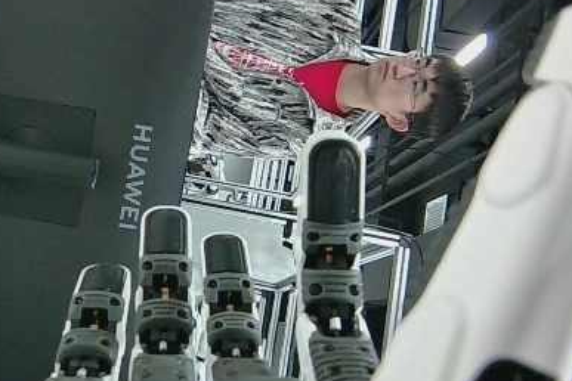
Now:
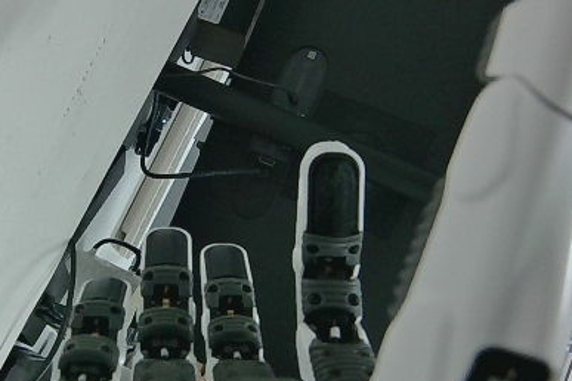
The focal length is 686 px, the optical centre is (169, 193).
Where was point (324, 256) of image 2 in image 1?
moved
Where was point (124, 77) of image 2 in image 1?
out of view
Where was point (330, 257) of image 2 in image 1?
moved
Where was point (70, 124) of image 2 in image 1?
out of view
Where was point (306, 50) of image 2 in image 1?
out of view
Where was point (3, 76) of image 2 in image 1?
out of view
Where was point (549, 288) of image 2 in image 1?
on the gripper
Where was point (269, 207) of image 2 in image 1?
out of view
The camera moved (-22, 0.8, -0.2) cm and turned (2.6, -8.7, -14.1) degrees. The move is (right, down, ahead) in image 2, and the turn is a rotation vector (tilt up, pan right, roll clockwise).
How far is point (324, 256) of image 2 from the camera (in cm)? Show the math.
Same point in image 1: it moved, so can't triangulate
Depth ≈ 20.8 cm
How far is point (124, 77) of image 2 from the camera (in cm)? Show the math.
Same point in image 1: out of view, so can't triangulate
Depth ≈ 47.5 cm
